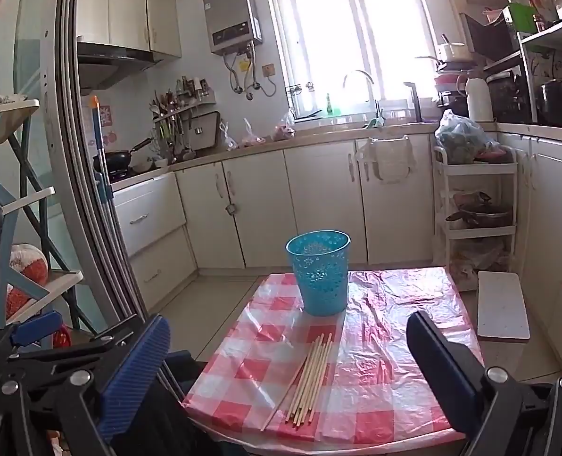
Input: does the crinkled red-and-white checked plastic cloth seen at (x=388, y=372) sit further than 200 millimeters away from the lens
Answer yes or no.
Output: yes
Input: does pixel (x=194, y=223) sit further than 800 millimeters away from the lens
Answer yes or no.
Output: yes
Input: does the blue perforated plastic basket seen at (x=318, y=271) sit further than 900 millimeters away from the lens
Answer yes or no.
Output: no
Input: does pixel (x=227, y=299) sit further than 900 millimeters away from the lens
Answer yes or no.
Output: yes
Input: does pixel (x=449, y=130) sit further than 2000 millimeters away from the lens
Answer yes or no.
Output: no
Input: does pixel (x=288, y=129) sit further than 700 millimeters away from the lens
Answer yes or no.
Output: yes
